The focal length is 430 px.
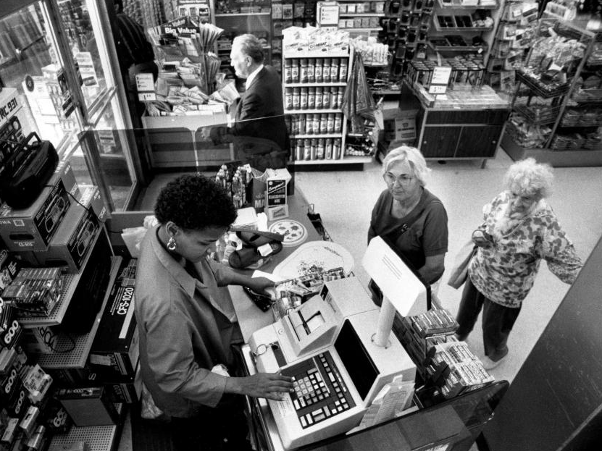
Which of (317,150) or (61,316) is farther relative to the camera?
(317,150)

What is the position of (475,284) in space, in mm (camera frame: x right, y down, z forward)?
(1369, 466, 3355)

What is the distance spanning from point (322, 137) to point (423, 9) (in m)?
3.80

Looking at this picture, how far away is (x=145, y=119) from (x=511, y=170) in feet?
15.0

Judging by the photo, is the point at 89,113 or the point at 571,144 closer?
the point at 89,113

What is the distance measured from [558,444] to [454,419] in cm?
93

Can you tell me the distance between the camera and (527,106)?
650 centimetres

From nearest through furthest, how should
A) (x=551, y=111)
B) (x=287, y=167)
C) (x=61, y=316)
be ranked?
(x=61, y=316) → (x=287, y=167) → (x=551, y=111)

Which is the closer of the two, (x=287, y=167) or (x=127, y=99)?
(x=287, y=167)

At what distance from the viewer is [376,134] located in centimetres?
613

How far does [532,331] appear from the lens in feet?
13.6

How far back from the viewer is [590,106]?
6.23 m

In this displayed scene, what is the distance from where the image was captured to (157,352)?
6.34 ft

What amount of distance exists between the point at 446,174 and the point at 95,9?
5.11 m

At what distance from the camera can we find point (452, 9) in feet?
25.6

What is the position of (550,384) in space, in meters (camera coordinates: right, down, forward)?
(1.47, 0.94, 2.52)

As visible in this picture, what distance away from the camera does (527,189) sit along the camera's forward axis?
2718 millimetres

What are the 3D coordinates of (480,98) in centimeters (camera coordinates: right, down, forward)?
(263, -187, 626)

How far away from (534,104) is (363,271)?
4.07 m

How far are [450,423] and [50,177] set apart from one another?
267 centimetres

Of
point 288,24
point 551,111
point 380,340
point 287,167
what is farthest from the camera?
point 288,24

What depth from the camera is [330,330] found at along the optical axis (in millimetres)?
1969

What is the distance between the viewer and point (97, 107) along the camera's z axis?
455 centimetres
